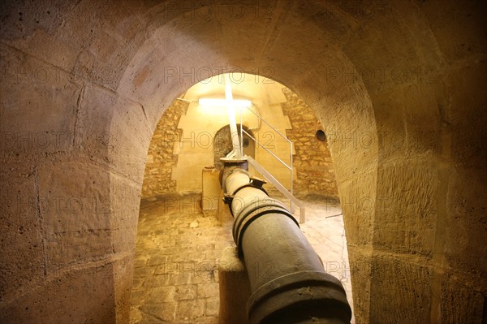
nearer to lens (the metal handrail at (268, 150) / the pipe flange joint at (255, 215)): pipe flange joint
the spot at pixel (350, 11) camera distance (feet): 5
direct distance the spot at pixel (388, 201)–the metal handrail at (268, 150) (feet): 11
